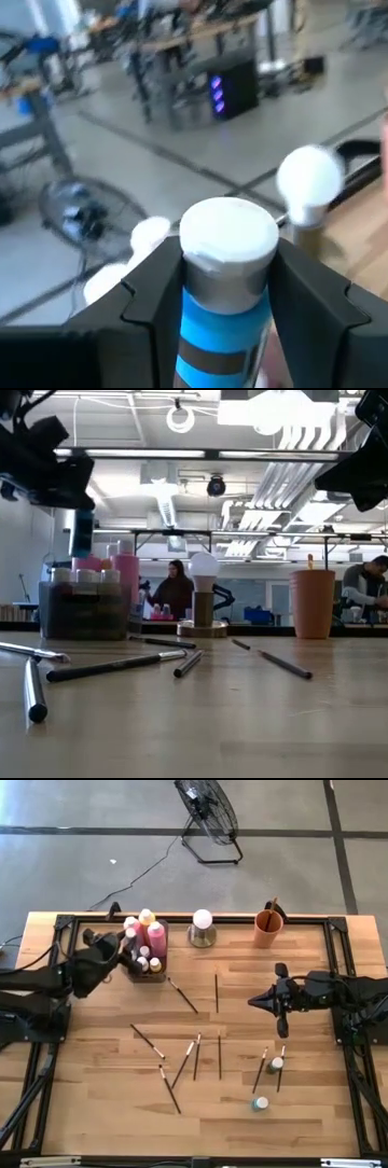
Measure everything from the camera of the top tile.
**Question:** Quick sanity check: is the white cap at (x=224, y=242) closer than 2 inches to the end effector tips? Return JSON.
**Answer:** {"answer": true}

